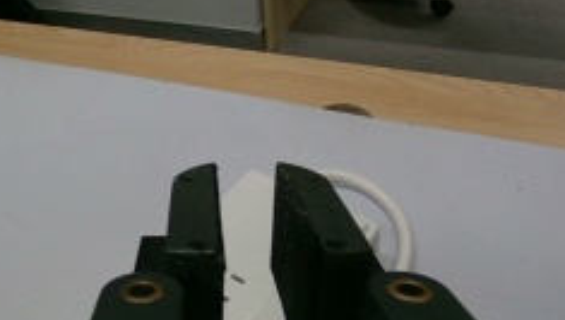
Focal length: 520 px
Operator: Please report the distance between the lens and the spot at pixel [542, 181].
Robot: I'd estimate 34 centimetres.
Operator: Is the strip at pixel [246, 246] farther from the camera than the spot at pixel [10, 87], or is it the other way around?
Robot: The spot at pixel [10, 87] sits farther back.
Operator: Give me the range from the camera to the spot at pixel [212, 75].
Robot: 48 centimetres or so.
Operator: Of the spot at pixel [412, 188] and the spot at pixel [253, 90], which sits deeper in the scene?
Robot: The spot at pixel [253, 90] is deeper.
Operator: What's the straight distance from the strip at pixel [246, 246] over to the spot at pixel [412, 188]?
Robot: I'd say 12 centimetres.
Operator: What depth does the camera see the spot at pixel [248, 39] at?
Robot: Its depth is about 162 centimetres.
Operator: Tell me how far it is between the spot at pixel [542, 181] and the spot at pixel [212, 75].
Robot: I'd say 27 centimetres.
Operator: how far the spot at pixel [515, 198] from the spot at pixel [248, 39]
Robot: Around 138 centimetres.
